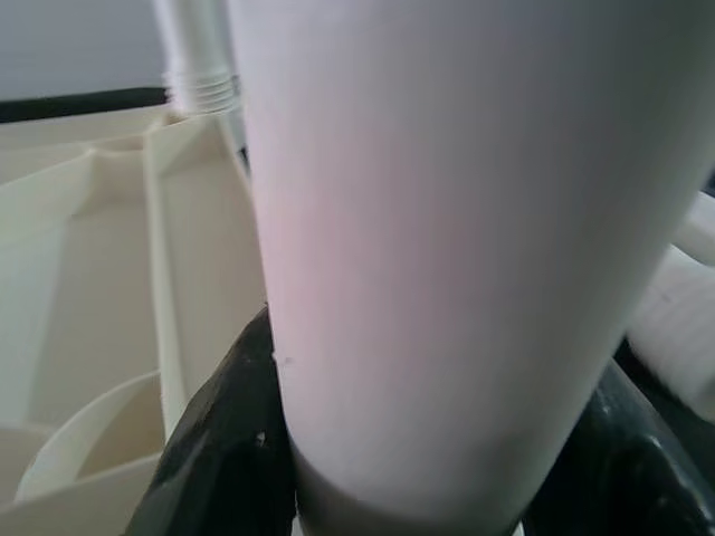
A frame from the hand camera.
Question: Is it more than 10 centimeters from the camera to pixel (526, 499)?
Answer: no

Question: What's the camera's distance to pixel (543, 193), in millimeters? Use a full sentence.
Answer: The camera is separated from pixel (543, 193) by 46 millimeters.

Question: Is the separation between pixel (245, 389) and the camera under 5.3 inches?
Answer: yes

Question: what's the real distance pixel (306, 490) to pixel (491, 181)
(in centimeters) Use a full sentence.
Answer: Between pixel (306, 490) and pixel (491, 181), the distance is 4.8 centimeters.

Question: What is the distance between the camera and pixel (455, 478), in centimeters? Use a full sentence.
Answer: Relative to the camera, pixel (455, 478) sits at a depth of 5.4 centimeters.

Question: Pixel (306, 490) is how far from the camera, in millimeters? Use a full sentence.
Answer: The distance from the camera to pixel (306, 490) is 63 millimeters.

